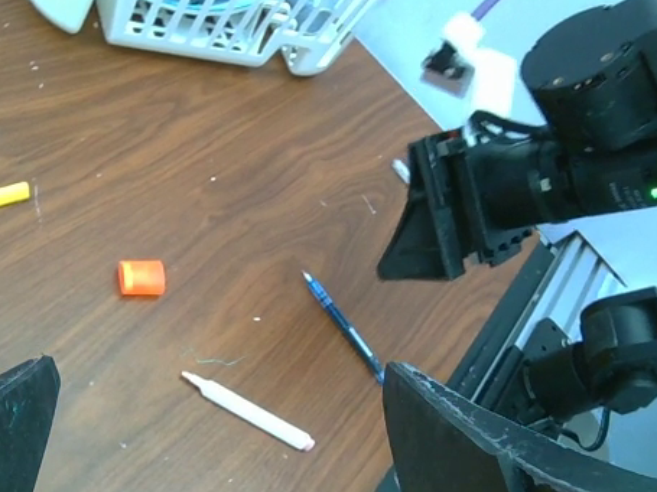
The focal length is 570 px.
If the photo were cut along a vertical line running between the blue pen @ (357,341) and the white pen @ (218,394), which piece would hold the blue pen @ (357,341), the right or left one? Answer: right
Rotate the picture so its left edge becomes the top. Is the blue pen @ (357,341) now below or above the white pen @ (218,394)? Answer: below
Judged from the camera's view, is the sentence 'the orange pen cap @ (139,276) is not on the gripper's left' false or true? Answer: false
If the gripper must move toward the orange pen cap @ (139,276), should it shift left or right in the camera image? Answer: left
